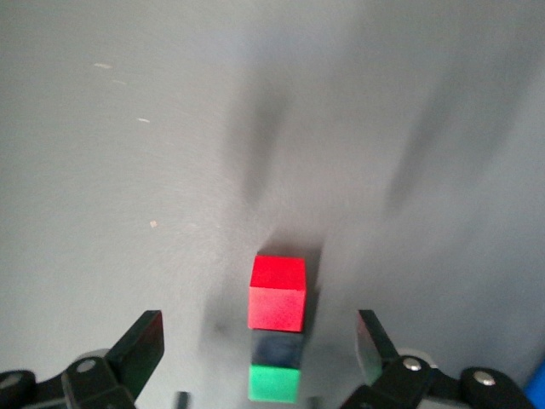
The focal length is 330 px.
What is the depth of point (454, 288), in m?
0.230
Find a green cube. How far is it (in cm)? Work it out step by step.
Pixel: (273, 383)
Edge pixels: (249, 382), (298, 385)
Span in pixels = √((298 − 249)² + (385 − 382)²) = 49 px
Physical span ≈ 3.1 cm
Depth = focal length × physical span ÷ span in pixels = 330 × 3.1 ÷ 49 = 20.9 cm
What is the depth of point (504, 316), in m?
0.235
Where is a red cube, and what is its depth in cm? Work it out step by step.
Pixel: (278, 281)
Edge pixels: (274, 330), (280, 257)
Span in pixels = √((280 − 274)² + (330 − 257)²) = 73 px
Physical span ≈ 4.6 cm
Depth = focal length × physical span ÷ span in pixels = 330 × 4.6 ÷ 73 = 20.8 cm
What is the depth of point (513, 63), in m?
0.176
